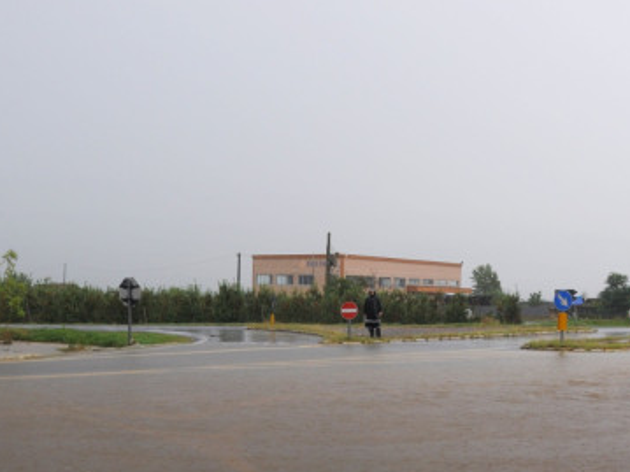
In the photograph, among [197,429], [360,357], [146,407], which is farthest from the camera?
[360,357]

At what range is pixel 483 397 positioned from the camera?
13903 mm

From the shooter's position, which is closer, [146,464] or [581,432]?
[146,464]

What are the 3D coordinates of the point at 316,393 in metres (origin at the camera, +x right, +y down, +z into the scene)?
(0.02, 2.40, 14.17)

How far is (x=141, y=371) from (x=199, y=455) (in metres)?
9.63

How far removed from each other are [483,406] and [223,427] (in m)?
3.99

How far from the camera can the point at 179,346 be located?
26762mm

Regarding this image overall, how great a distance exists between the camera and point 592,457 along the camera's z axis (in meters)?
8.86

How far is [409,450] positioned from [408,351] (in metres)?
16.1

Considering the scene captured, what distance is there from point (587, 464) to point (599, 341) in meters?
22.1

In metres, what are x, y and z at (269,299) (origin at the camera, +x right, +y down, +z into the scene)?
(-2.58, 3.58, 52.78)

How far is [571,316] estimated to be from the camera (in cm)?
7223

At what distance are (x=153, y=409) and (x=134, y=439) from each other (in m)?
2.50

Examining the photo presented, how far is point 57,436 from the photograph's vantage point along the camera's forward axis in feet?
32.3

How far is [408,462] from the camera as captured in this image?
8471mm

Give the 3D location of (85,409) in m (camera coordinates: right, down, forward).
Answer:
(-2.98, 2.26, 12.05)

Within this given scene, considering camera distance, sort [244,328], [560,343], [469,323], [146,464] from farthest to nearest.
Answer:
[469,323] > [244,328] > [560,343] > [146,464]

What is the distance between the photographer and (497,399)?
13682mm

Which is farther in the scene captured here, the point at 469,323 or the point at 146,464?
the point at 469,323

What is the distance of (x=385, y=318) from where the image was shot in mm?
52279

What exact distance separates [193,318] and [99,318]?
513 cm

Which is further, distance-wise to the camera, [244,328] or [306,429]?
[244,328]

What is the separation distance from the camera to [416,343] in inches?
1194
